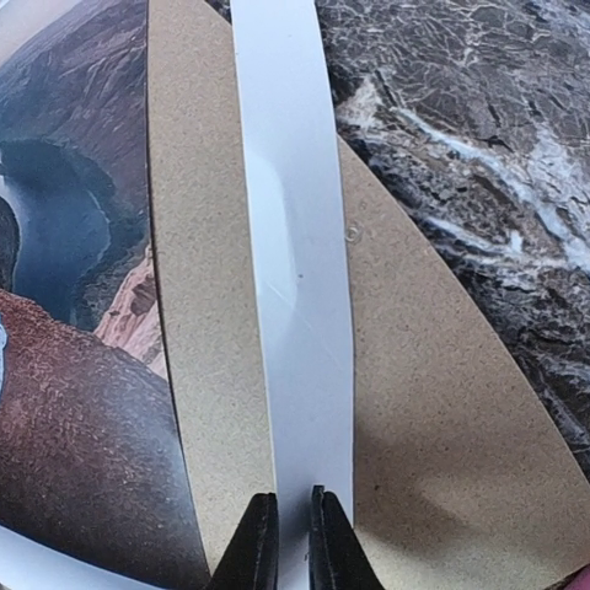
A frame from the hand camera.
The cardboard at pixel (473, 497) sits 5 cm from the gripper's fingertips.
